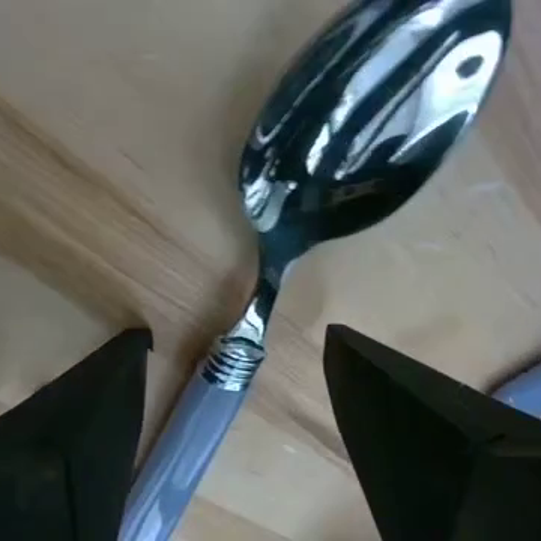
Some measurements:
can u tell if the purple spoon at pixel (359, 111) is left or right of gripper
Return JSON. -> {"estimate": "right"}
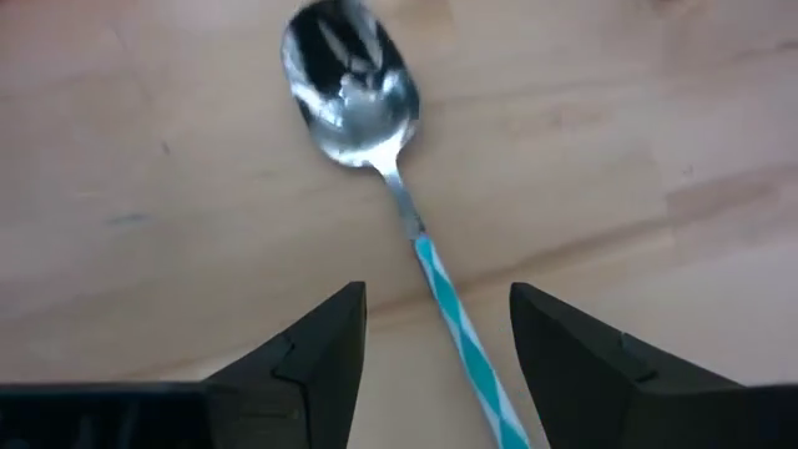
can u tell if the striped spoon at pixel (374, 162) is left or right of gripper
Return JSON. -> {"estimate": "left"}
